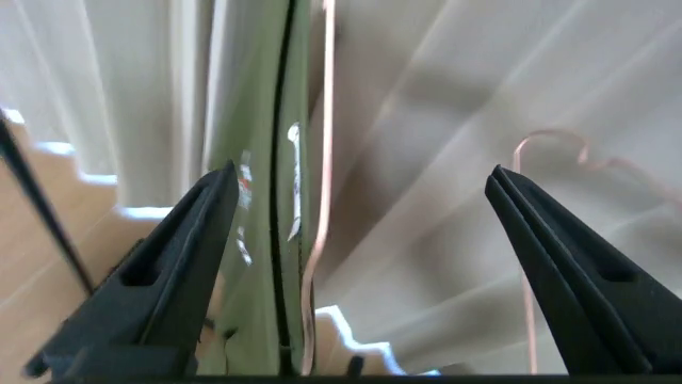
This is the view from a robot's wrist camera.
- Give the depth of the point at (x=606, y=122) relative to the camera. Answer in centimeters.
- The camera is separated from the point at (x=606, y=122) by 37.7cm.
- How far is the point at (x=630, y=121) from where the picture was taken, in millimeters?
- From the lens, the point at (x=630, y=121) is about 368mm away.
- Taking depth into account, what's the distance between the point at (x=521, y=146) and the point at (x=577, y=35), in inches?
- Going straight from the point at (x=521, y=146) to the point at (x=577, y=35) covers 5.9in.
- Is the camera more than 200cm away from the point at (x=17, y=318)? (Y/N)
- N
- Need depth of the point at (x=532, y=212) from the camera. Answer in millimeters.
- The estimated depth of the point at (x=532, y=212) from the camera is 135mm.
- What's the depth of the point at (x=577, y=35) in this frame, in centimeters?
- The z-distance from the camera to the point at (x=577, y=35) is 31.7cm.
